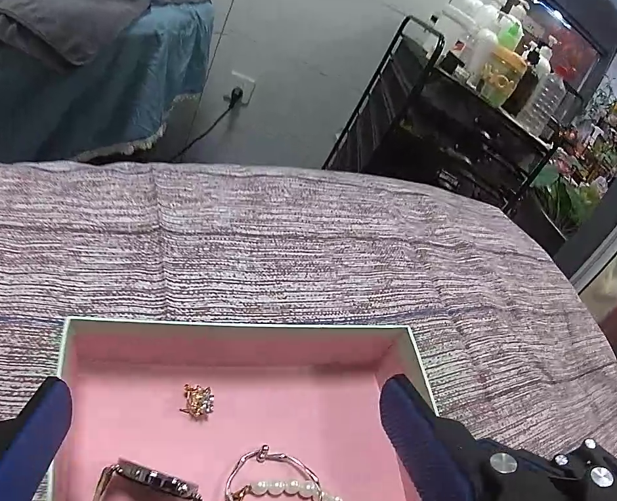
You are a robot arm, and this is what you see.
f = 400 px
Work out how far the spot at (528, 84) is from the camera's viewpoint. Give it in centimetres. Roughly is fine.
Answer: 74 cm, roughly.
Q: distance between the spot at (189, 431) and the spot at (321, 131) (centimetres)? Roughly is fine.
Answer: Around 122 cm, point to point.
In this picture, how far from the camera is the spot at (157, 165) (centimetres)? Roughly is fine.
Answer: 35 cm.
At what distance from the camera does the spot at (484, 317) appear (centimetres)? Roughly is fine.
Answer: About 35 cm.
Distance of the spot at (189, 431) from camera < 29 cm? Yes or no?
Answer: yes
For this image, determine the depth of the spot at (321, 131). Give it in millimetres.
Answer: The spot at (321, 131) sits about 1309 mm away.
